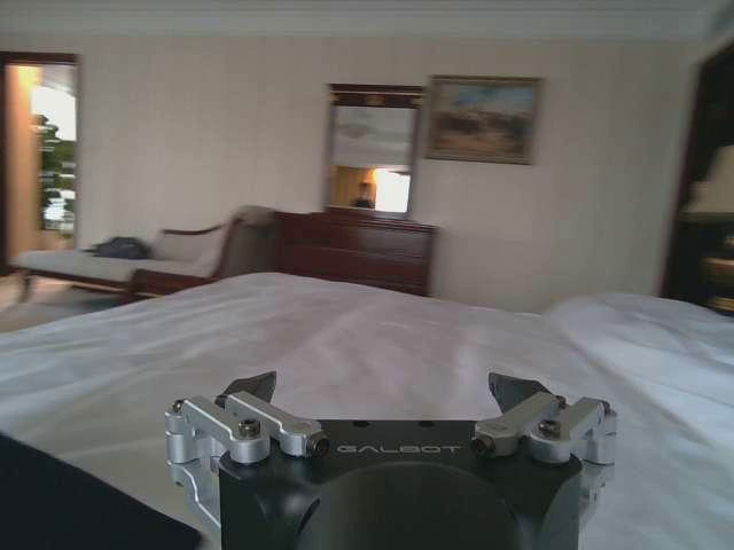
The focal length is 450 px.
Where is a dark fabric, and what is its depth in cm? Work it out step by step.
Pixel: (120, 246)
Edge pixels: (92, 248), (148, 248)
Apparent span = 148 - 92 = 56 px
Physical span ≈ 43.8 cm
Depth = focal length × physical span / apparent span = 450 × 43.8 / 56 = 352.0 cm
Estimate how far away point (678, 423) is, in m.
0.605
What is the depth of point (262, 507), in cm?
10.6
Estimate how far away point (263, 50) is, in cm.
357.3
